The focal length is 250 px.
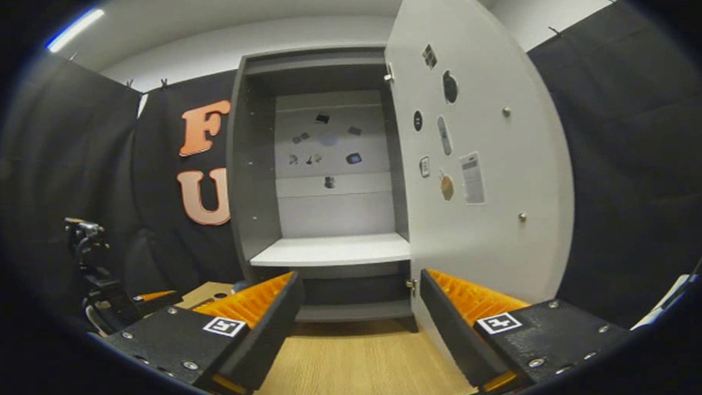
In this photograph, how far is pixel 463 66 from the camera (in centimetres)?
19.7

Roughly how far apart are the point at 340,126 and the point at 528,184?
2.454 ft

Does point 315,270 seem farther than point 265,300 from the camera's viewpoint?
Yes

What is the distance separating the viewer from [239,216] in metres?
0.51

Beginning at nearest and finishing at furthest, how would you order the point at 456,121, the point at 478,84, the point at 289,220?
the point at 478,84 → the point at 456,121 → the point at 289,220

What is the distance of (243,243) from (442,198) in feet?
1.42

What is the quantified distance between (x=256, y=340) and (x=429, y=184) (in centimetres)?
32.5

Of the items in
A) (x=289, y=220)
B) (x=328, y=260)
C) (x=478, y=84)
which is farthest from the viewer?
(x=289, y=220)

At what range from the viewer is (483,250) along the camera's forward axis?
20.4 cm

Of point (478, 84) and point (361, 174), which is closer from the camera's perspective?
point (478, 84)

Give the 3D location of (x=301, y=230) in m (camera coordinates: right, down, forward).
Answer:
(-0.165, 0.127, 0.801)

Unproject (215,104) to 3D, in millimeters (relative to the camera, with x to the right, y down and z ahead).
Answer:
(-623, -462, 917)

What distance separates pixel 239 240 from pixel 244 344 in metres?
0.48

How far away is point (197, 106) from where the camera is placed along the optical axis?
0.91 m

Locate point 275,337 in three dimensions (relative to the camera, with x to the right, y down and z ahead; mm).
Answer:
(-34, 73, 91)

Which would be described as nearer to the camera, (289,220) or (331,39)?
(289,220)

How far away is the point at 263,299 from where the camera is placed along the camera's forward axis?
11.1 cm

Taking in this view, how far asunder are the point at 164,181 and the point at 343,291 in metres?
0.92

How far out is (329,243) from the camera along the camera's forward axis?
701 millimetres

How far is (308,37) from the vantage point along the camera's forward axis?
1354 millimetres

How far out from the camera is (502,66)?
14.0 centimetres

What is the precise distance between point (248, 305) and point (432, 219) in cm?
30.5

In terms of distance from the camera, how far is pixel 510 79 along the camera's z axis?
0.13m
